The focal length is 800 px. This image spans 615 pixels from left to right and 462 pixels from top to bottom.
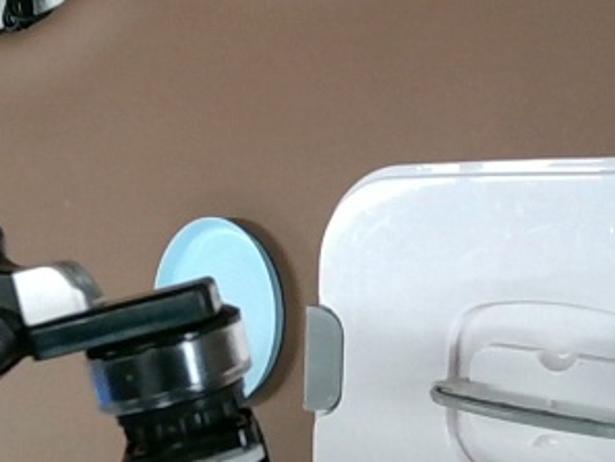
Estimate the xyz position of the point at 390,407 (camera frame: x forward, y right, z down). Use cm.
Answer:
(45.3, 4.7, 9.9)

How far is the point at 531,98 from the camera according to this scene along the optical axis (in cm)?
56.7

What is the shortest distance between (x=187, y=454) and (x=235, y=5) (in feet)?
2.249

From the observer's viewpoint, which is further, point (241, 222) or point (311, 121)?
point (241, 222)

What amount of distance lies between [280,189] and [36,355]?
585mm

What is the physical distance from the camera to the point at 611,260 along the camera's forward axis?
369 mm

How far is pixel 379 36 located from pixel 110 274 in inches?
17.86

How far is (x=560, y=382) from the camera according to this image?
38.5cm

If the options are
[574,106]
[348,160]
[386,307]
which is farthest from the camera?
[348,160]

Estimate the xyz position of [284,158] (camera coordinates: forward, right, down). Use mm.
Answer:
(743, -20, -67)

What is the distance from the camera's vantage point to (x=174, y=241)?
32.70 inches

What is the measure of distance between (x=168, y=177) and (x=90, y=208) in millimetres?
159

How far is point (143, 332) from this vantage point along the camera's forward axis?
0.166m

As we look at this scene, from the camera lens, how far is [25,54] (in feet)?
3.584

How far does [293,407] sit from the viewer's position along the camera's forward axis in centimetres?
72.1

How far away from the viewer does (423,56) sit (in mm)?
634

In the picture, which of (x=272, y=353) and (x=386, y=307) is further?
(x=272, y=353)

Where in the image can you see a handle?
(549,407)
